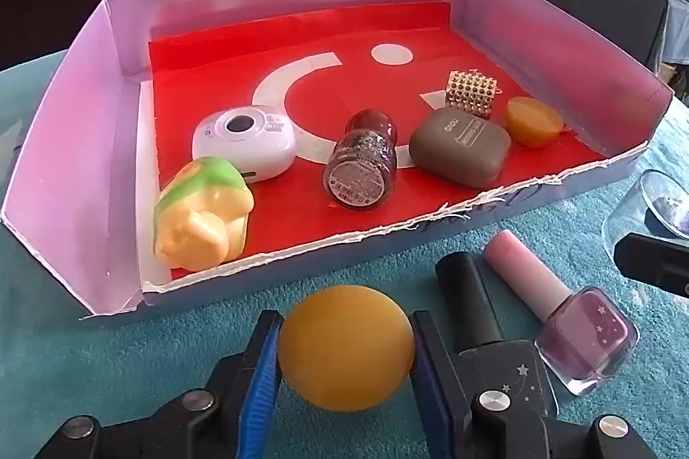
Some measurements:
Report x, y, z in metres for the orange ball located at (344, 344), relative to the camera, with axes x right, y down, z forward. (0.001, 0.033, 0.103)
